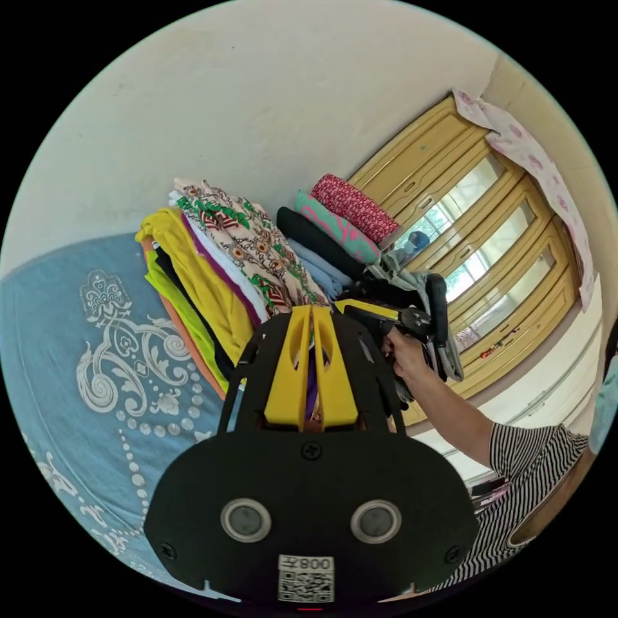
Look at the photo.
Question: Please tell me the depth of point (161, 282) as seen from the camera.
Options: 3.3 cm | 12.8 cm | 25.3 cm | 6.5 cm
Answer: 25.3 cm

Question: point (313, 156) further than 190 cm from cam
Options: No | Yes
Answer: No

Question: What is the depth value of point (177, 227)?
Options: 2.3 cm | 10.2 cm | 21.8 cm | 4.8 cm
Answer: 21.8 cm

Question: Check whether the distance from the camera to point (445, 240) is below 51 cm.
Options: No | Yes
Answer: No

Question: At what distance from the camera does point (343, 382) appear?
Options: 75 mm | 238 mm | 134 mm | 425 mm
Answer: 75 mm

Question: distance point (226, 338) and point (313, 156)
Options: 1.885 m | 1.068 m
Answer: 1.068 m

